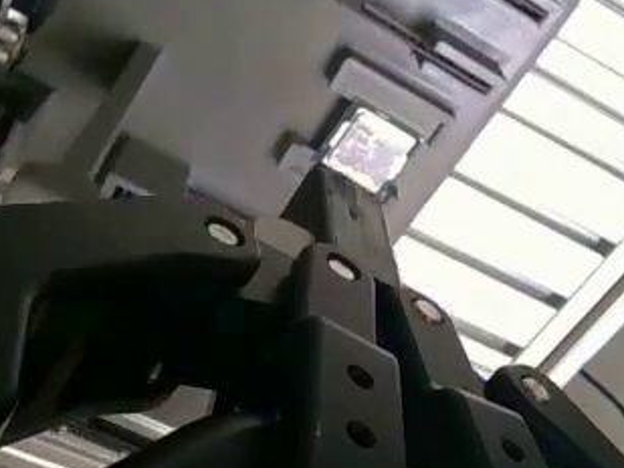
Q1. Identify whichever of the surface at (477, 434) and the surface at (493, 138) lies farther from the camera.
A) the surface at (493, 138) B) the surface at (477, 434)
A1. A) the surface at (493, 138)

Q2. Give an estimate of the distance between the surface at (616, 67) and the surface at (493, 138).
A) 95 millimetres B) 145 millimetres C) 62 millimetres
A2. C) 62 millimetres

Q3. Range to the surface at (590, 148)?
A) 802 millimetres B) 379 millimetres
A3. B) 379 millimetres

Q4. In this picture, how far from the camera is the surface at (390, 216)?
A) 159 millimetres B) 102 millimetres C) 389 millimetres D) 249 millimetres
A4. C) 389 millimetres

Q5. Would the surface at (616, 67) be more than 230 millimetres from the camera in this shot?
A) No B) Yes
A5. B) Yes

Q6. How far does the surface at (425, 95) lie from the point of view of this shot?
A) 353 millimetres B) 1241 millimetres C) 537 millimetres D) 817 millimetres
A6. A) 353 millimetres

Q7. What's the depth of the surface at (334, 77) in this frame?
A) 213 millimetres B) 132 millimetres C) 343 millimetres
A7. C) 343 millimetres

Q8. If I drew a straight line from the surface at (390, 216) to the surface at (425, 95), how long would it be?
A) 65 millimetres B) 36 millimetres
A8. A) 65 millimetres

